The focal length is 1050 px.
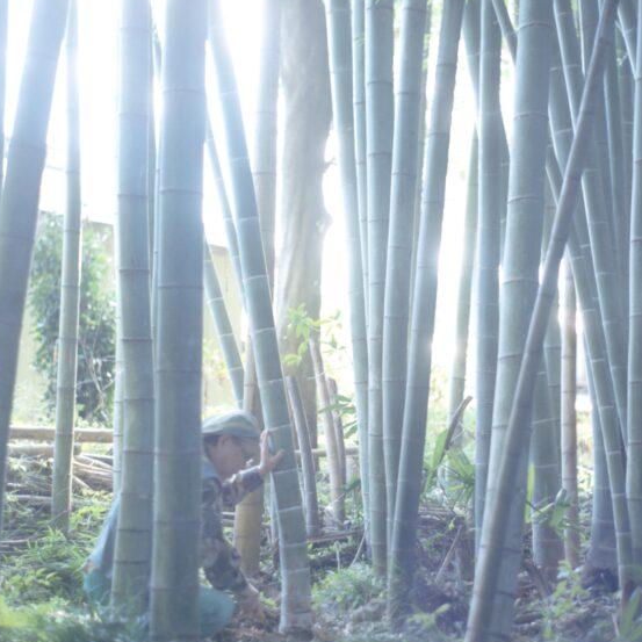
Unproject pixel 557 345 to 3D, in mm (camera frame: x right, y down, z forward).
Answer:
(1061, 109, 4710)

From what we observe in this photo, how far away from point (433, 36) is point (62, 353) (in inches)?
119

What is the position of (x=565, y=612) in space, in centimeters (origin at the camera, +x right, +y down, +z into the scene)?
(80, 95, 341)

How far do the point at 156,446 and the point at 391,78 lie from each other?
5.94 ft

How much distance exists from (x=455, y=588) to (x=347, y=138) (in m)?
1.94

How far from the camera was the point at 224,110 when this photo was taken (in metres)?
3.66

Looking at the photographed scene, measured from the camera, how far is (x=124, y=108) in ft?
10.2

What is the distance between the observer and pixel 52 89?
2.80 metres

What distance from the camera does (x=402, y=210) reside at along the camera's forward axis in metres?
3.67

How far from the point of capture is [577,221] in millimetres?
4035

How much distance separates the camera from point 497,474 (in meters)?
2.84

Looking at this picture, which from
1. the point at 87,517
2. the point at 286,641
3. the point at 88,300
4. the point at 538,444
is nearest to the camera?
the point at 286,641

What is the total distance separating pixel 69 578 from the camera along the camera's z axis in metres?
4.47

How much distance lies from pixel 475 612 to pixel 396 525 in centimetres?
87

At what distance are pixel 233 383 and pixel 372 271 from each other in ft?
3.72

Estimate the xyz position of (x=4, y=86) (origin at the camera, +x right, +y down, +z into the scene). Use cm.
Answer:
(-111, -82, 371)

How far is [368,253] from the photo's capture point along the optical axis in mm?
3985

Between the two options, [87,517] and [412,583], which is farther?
[87,517]

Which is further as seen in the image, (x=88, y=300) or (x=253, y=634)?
(x=88, y=300)

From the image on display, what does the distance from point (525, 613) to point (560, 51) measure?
2039 mm

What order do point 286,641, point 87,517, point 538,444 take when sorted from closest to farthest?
1. point 286,641
2. point 538,444
3. point 87,517

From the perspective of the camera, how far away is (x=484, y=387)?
3.78 m
